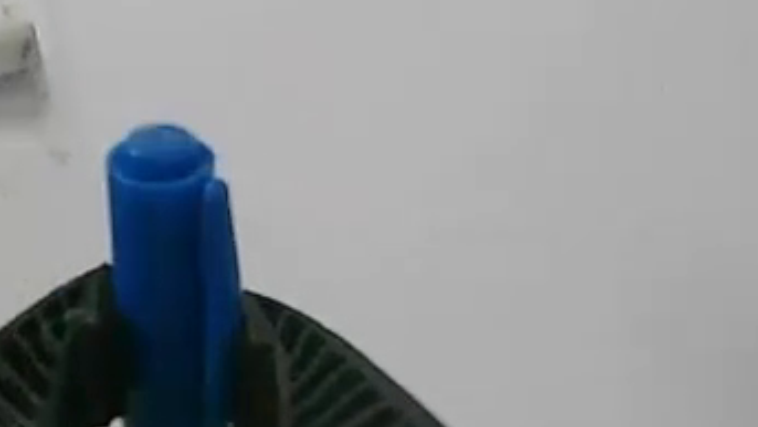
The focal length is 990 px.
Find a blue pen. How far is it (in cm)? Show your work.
Location: (171, 217)
Opposite edges: (132, 378), (233, 369)
Size in pixels = √((233 − 132)² + (378 − 369)²) = 101 px
Actual size ≈ 1.2 cm
Depth = focal length × actual size / size in pixels = 990 × 1.2 / 101 = 11.8 cm
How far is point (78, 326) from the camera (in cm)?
11.1
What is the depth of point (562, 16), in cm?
42.4
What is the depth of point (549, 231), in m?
0.45
